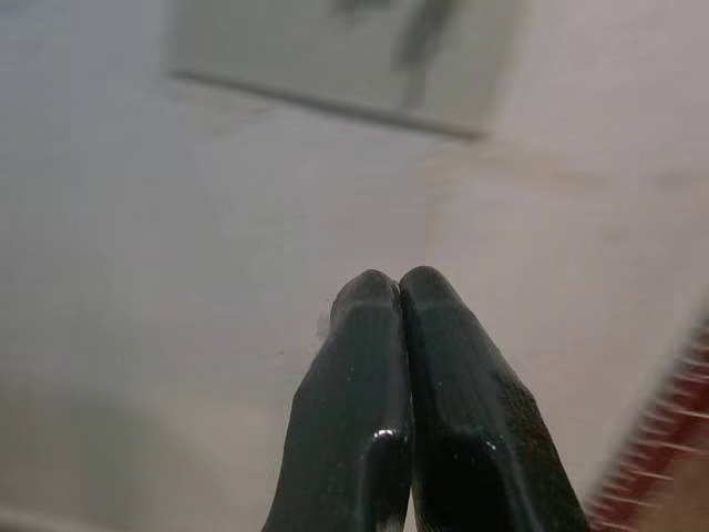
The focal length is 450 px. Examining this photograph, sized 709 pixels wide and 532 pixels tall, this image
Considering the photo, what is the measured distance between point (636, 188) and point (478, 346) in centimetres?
40.6

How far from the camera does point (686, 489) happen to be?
52.8cm

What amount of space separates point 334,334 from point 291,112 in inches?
14.61

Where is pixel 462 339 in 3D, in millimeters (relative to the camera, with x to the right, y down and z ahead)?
(17, 12, 68)

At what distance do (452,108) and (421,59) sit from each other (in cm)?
4.7

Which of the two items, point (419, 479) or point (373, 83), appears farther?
point (373, 83)

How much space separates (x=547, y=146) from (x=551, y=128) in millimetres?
16

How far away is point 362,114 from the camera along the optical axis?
399 mm

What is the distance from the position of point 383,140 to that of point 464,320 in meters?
0.354

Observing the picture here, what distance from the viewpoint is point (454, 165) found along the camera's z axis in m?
0.406

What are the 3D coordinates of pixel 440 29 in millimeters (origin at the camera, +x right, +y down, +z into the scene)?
(69, -183, 355)

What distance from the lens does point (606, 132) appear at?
0.376m

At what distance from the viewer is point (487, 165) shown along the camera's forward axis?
15.82 inches

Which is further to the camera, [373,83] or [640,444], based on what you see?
[640,444]

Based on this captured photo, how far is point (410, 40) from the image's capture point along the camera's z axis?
0.362m

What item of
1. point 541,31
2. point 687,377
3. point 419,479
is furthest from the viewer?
point 687,377

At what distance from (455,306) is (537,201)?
37.1cm

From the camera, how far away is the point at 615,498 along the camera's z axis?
553mm

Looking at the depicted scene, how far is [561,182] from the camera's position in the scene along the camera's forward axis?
0.400m

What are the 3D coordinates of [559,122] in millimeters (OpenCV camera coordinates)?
(173, -116, 377)

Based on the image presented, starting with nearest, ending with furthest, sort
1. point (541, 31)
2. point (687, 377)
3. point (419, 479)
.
point (419, 479), point (541, 31), point (687, 377)

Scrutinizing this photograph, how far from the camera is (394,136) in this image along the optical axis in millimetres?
403

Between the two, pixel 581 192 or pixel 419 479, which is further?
pixel 581 192
